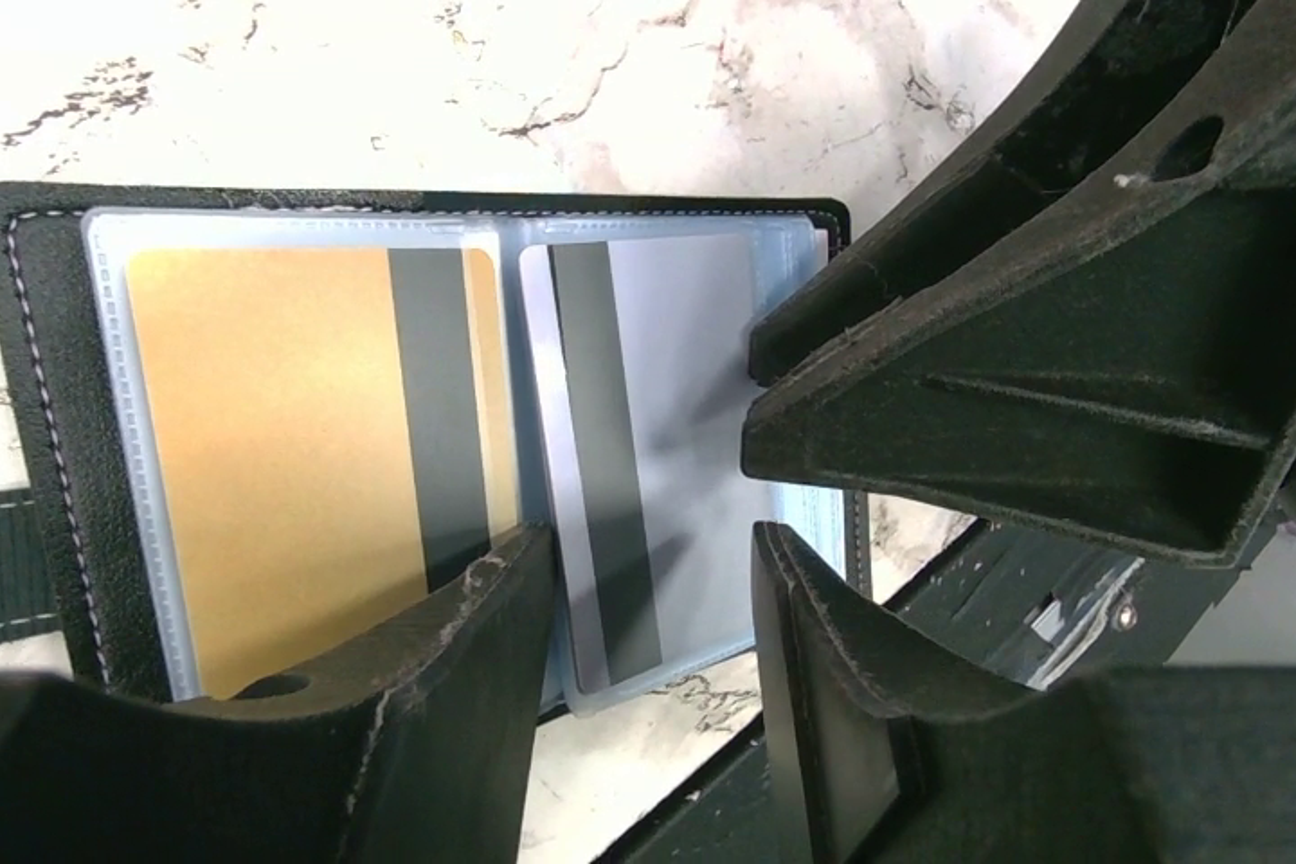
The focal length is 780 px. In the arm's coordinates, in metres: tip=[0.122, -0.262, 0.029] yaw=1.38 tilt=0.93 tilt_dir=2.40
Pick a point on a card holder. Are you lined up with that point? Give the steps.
Card holder: at (27, 215)
Where the gripper would land if it went straight down: (627, 528)
Gap right in the picture ≈ -0.091 m
Gap up in the picture ≈ 0.055 m
Picture right, in the arm's axes = (cos(yaw), sin(yaw)) = (cos(1.38), sin(1.38)) = (0.190, 0.982)
Picture up, in the arm's axes = (-sin(yaw), cos(yaw)) = (-0.982, 0.190)
Move = gap right × picture right + gap up × picture up = -0.091 × (0.190, 0.982) + 0.055 × (-0.982, 0.190) = (-0.071, -0.079) m
Target = tip + move = (0.122, -0.262) + (-0.071, -0.079) = (0.051, -0.341) m
Length of the move = √((-0.071)² + (-0.079)²) = 0.106 m
Lined up (within 0.02 m)? 0.106 ≥ 0.02, so no
